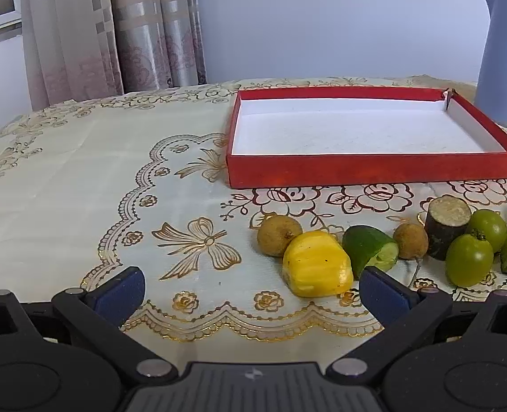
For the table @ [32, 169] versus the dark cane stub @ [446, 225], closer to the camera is the dark cane stub.
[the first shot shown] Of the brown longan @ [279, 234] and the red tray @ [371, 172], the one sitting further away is the red tray.
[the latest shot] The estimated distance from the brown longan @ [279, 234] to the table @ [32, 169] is thirty-five centimetres.
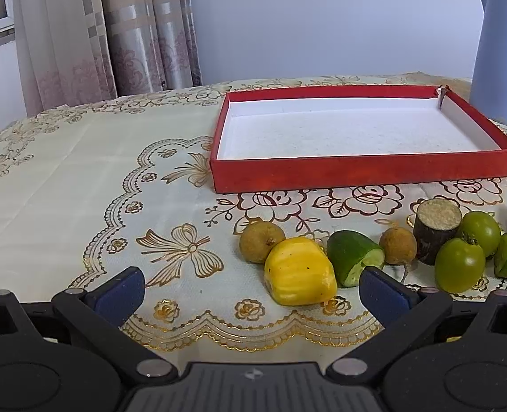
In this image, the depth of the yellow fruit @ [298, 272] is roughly nineteen centimetres.
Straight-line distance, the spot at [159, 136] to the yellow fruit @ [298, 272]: twenty-nine centimetres.
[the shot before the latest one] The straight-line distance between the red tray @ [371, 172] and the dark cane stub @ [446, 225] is ten centimetres.
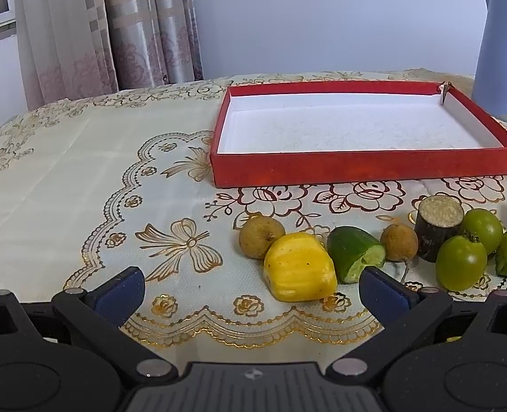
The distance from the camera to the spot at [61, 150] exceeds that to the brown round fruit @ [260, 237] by eighteen centimetres.
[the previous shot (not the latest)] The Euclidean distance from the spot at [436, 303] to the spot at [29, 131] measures sixty-four centimetres.
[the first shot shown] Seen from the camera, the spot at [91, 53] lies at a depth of seventy-one centimetres.
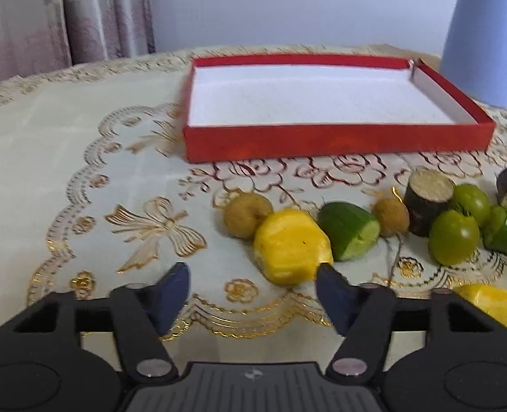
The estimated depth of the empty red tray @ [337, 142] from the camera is twenty-seven centimetres.
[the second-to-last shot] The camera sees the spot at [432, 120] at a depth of thirty-eight centimetres.
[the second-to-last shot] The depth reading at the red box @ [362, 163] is twenty-seven centimetres.
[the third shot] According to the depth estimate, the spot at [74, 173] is thirty-four centimetres from the camera.
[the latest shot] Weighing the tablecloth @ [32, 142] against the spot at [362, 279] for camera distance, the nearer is the spot at [362, 279].
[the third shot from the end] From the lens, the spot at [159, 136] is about forty-one centimetres away.
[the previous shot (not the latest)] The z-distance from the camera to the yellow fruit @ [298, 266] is nineteen centimetres.
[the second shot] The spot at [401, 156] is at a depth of twenty-seven centimetres.
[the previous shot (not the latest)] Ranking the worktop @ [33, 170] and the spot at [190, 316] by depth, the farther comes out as the worktop @ [33, 170].
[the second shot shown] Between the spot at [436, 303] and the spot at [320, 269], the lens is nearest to the spot at [436, 303].
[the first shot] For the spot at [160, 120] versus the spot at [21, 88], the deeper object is the spot at [21, 88].
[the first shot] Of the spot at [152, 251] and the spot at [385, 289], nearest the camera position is the spot at [385, 289].
